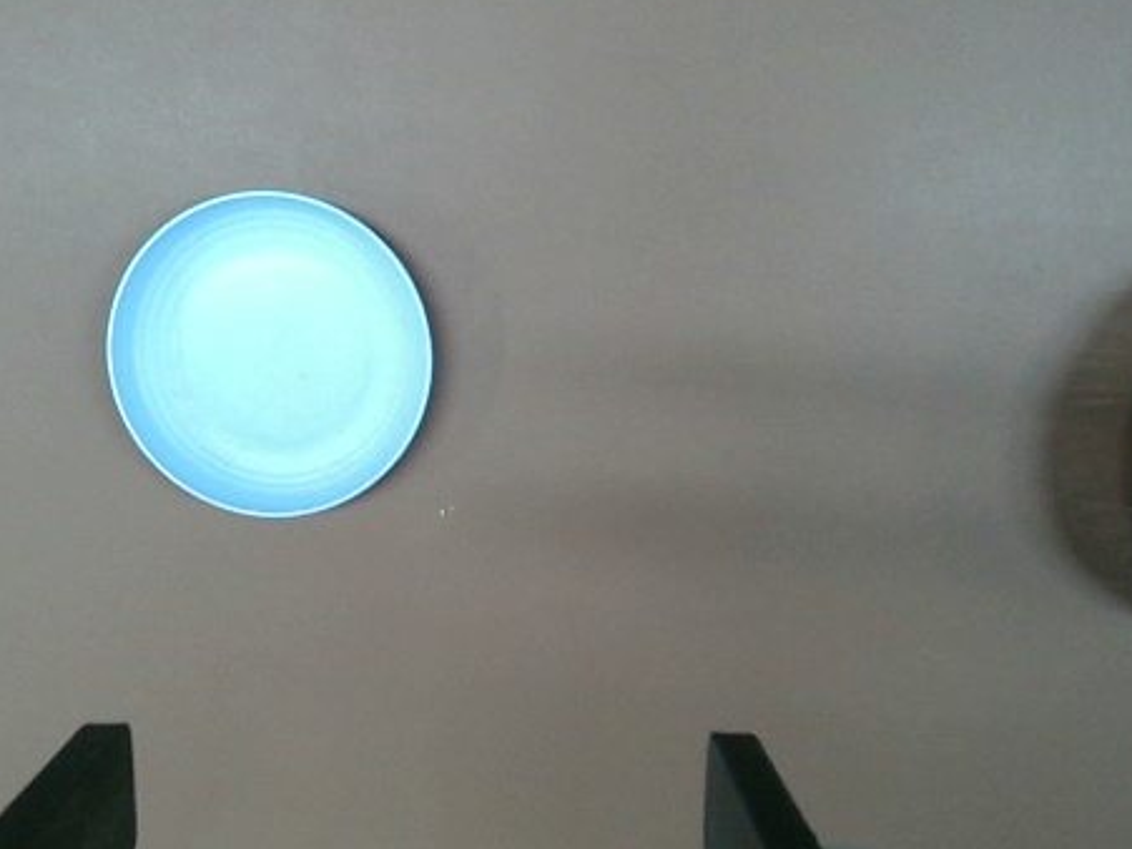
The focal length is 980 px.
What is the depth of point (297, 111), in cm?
58.5
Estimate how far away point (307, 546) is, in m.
0.636
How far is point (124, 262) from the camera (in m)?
0.604
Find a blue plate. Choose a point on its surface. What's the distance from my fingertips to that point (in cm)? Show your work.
Where the fingertips would meet: pixel (421, 788), depth ≈ 16.4 cm
Blue plate: pixel (269, 327), depth ≈ 60.6 cm
Forward = object depth − fingertip depth = 60.6 − 16.4 = 44.2 cm
Right of the fingertips ≈ -12.2 cm
Down from the fingertips ≈ -12.0 cm
Straight-line distance = √(forward² + right² + down²) = √(44.2² + (-12.2)² + (-12.0)²) = 47.4 cm
